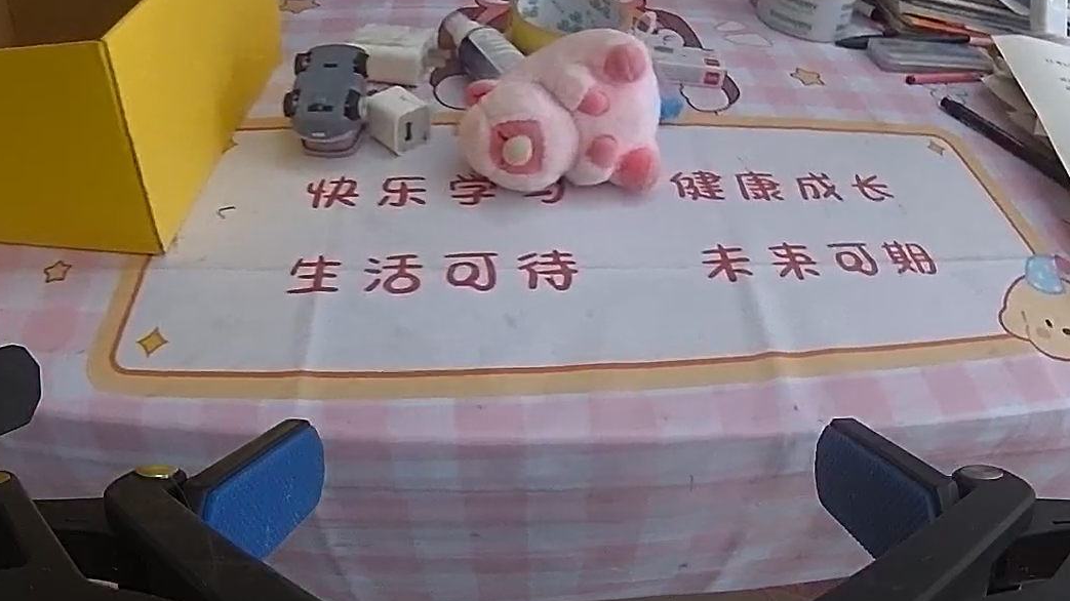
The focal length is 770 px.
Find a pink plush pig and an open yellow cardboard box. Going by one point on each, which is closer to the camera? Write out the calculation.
Pink plush pig: pixel (565, 122), depth ≈ 37.5 cm
Open yellow cardboard box: pixel (22, 137), depth ≈ 29.1 cm
Depths: 29.1 < 37.5
Closer to the camera: open yellow cardboard box
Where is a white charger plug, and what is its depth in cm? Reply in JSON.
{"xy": [401, 119], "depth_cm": 40.6}
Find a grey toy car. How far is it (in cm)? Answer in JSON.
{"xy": [329, 98], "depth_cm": 39.3}
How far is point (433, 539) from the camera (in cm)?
32.3
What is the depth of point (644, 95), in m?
0.39
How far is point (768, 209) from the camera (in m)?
0.41
